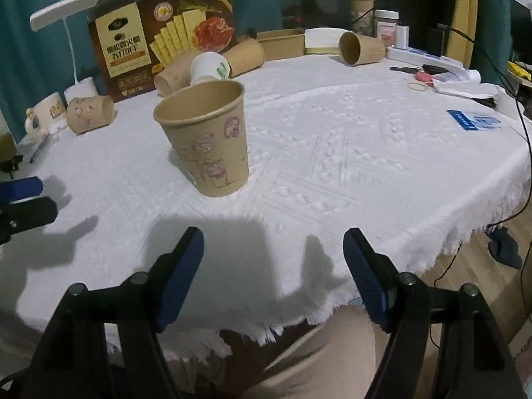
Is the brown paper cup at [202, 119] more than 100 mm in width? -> No
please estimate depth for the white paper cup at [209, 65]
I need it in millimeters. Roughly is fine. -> 354
